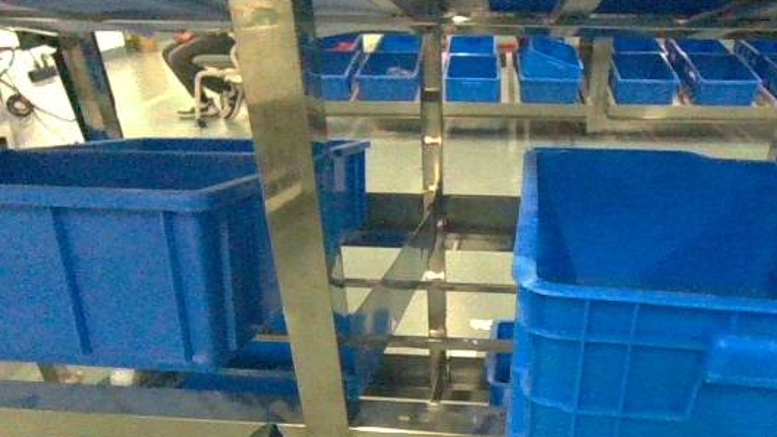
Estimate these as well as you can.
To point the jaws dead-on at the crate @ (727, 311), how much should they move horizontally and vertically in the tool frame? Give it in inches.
Right: 4.9 in, down: 3.7 in.
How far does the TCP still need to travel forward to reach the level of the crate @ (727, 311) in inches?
7.5 in.
